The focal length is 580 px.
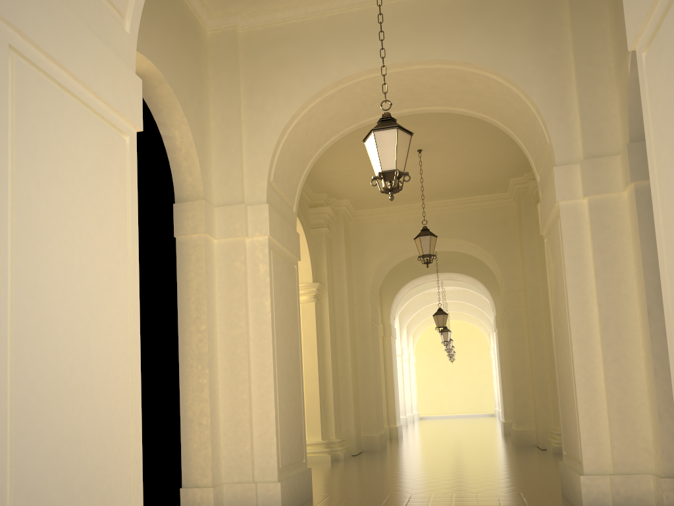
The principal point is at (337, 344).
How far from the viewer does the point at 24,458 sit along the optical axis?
3129mm

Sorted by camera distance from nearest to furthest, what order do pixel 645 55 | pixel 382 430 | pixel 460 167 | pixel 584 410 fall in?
pixel 645 55 → pixel 584 410 → pixel 460 167 → pixel 382 430

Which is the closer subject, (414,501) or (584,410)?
(584,410)

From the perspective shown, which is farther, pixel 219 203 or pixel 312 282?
pixel 312 282

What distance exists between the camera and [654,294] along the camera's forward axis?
609 centimetres

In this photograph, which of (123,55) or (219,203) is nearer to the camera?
(123,55)

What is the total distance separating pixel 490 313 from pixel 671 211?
2563 cm

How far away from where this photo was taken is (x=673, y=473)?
19.4 ft

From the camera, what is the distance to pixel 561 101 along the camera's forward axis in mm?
6862

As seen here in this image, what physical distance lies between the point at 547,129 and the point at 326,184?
7.64 m

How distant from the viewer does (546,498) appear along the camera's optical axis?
745 cm

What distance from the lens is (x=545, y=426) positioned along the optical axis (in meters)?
13.6

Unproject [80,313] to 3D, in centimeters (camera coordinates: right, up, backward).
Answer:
(-164, 20, -368)

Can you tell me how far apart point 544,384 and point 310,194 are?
732 cm

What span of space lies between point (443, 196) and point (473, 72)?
26.0ft

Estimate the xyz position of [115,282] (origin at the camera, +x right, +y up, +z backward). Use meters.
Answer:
(-1.57, 0.44, -4.08)

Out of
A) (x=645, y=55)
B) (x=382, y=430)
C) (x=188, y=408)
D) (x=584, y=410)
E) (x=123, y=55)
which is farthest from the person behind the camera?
(x=382, y=430)

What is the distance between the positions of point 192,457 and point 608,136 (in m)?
6.18

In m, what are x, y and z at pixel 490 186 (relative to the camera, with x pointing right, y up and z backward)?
(3.90, 4.01, -14.62)

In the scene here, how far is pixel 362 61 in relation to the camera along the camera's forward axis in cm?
744

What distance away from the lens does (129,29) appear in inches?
176

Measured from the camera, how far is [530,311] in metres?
13.9

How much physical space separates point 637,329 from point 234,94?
5810 millimetres
